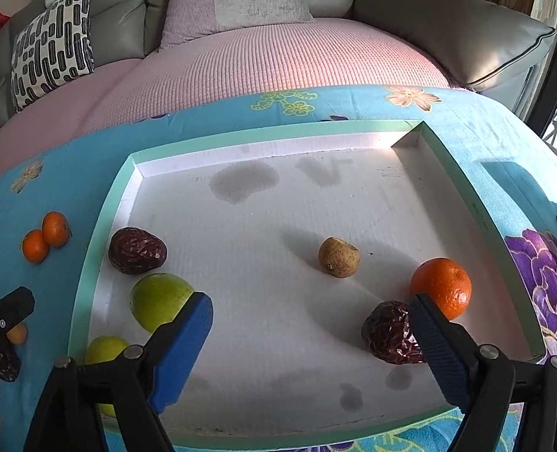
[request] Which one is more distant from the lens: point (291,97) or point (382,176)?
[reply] Point (291,97).
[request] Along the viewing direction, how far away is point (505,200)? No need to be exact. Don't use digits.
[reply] One hundred ninety millimetres.
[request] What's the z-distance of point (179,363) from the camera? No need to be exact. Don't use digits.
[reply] Seventy-seven millimetres.
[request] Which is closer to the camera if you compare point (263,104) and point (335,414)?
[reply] Point (335,414).
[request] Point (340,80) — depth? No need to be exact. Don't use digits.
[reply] Three hundred sixty-nine millimetres.
